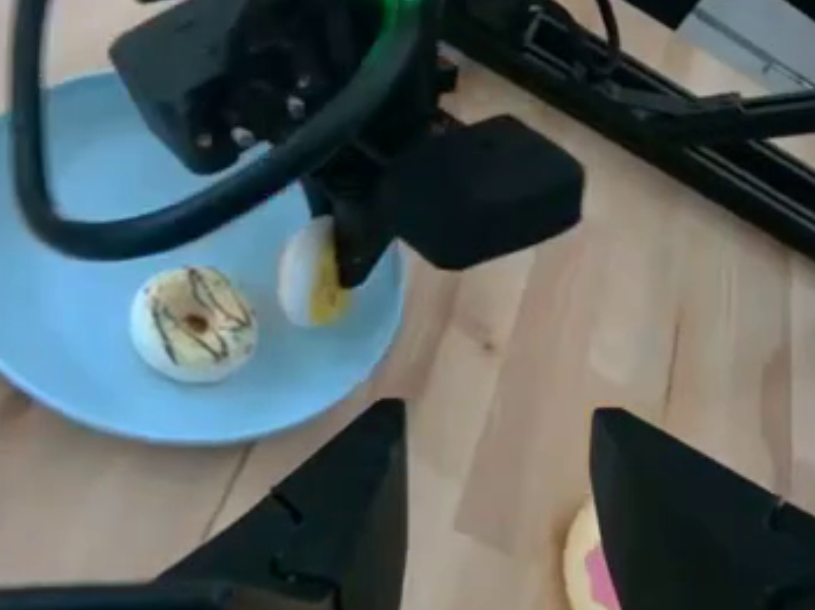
(1) Suppose this picture is shown in a mirrored, selfie-style preview. Does the small yellow donut at pixel (583, 578) appear on the right or left side of the pale frosted donut at pixel (194, 324)?
Solution: left
(2) Which way, left or right in the camera view, would the pale frosted donut at pixel (194, 324) need to slide to close the horizontal gap with the small yellow donut at pixel (583, 578)?
Solution: right
